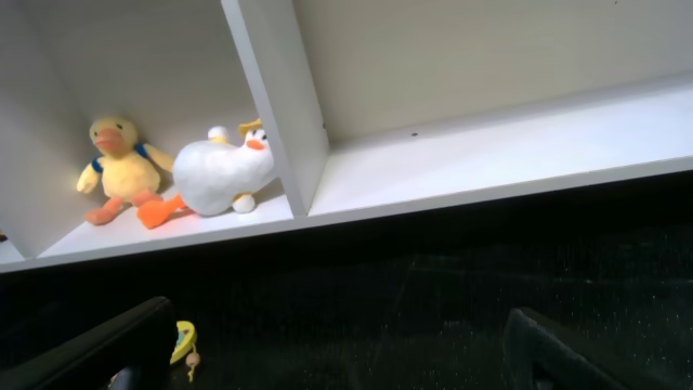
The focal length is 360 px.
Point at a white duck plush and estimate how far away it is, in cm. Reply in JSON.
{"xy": [222, 171], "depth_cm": 34.1}
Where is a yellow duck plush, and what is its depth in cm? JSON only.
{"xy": [131, 179], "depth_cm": 43.2}
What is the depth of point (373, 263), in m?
0.376
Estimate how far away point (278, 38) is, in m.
0.330
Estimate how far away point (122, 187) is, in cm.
43.0
